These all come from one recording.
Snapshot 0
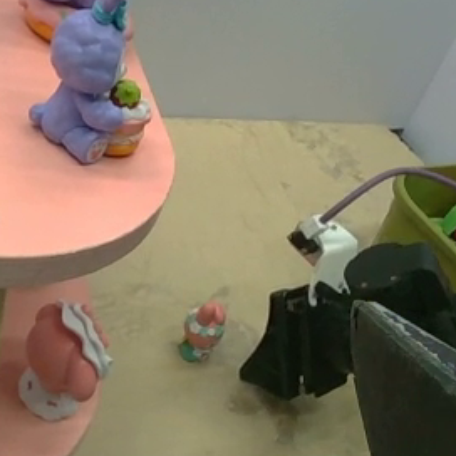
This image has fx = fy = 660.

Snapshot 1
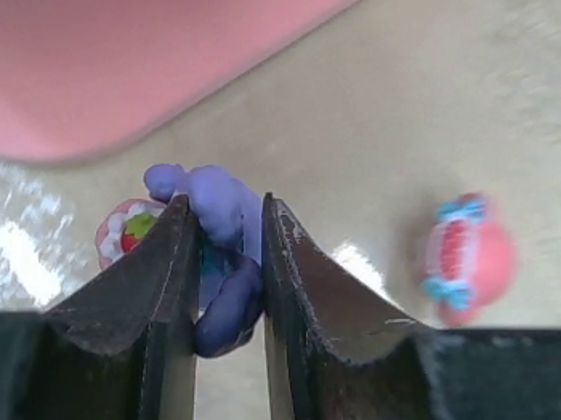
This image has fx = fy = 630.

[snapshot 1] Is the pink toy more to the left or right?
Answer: Right.
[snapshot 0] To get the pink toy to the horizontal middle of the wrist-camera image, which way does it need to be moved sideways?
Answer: Right.
